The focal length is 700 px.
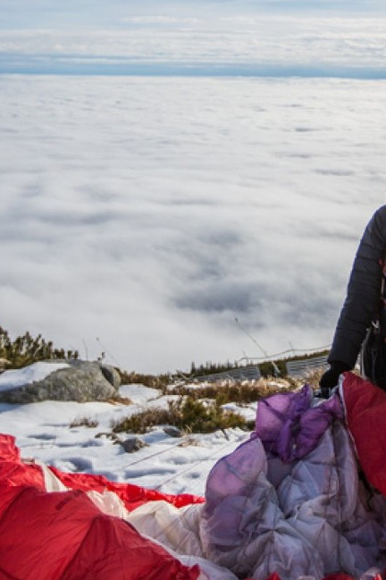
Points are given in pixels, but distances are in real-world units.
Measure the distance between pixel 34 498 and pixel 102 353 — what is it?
7.74 m

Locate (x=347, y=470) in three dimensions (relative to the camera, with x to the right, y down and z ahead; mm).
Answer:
(727, 851, 3260)

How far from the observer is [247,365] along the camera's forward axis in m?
15.0

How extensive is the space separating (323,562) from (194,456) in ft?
9.00

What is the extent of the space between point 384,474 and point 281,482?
0.50m

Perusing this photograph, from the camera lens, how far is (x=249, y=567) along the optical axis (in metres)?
3.04

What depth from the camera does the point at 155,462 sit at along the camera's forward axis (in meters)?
5.58

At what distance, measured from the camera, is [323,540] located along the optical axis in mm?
3084

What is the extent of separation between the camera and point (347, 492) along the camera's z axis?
321 cm

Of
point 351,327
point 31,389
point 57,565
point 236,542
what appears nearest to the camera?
point 57,565

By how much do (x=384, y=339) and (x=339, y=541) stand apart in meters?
1.30

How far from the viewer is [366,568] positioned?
3.12 meters

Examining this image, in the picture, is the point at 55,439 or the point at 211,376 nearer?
the point at 55,439

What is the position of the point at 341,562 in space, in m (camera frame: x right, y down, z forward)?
(0.66, 1.21, 3.08)

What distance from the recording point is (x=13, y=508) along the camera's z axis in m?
2.52

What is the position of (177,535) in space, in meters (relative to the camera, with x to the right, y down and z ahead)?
(-0.07, 1.15, 3.30)

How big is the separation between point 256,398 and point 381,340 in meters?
4.06

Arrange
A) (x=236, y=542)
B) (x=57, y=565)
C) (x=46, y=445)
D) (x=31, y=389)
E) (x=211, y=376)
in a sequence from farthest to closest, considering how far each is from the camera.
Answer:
(x=211, y=376), (x=31, y=389), (x=46, y=445), (x=236, y=542), (x=57, y=565)

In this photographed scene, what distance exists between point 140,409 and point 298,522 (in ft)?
13.9

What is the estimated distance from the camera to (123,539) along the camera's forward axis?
8.04ft

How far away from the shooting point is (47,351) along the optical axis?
10461 mm

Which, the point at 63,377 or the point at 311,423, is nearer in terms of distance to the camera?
the point at 311,423

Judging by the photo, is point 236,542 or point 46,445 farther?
point 46,445
